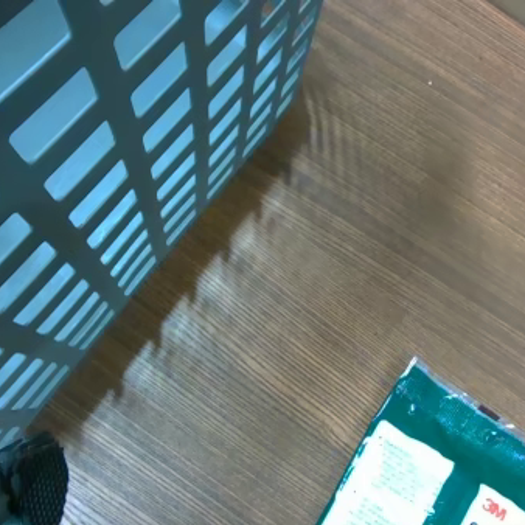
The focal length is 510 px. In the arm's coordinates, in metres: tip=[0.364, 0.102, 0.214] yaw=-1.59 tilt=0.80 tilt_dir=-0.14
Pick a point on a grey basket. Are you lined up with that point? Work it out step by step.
Grey basket: at (64, 185)
Going straight down, the gripper lands at: (279, 455)
Error right in the picture ~ -0.074 m
Error up in the picture ~ 0.076 m
Picture right, in the arm's axes = (cos(yaw), sin(yaw)) = (cos(-1.59), sin(-1.59)) = (-0.019, -1.000)
Picture up, in the arm's axes = (-sin(yaw), cos(yaw)) = (1.000, -0.019)
Move = error right * picture right + error up * picture up = -0.074 * (-0.019, -1.000) + 0.076 * (1.000, -0.019) = (0.077, 0.073) m
New position = tip + move = (0.364, 0.102) + (0.077, 0.073) = (0.441, 0.175) m
Length of the move = sqrt(0.077**2 + 0.073**2) = 0.106 m
Lined up (within 0.02 m)? 0.106 >= 0.02, so no
